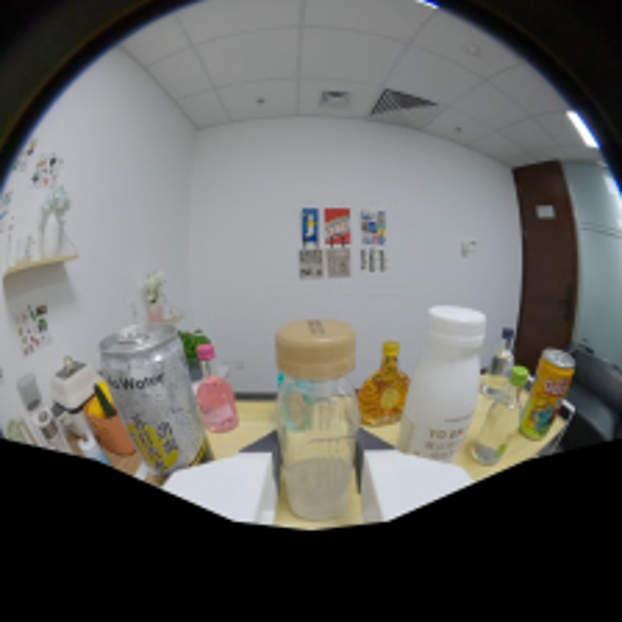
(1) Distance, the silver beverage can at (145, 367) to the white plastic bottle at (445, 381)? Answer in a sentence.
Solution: The distance is about 16.0 centimeters.
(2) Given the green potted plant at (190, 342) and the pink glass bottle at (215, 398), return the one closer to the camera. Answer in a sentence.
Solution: The pink glass bottle is nearer the lens.
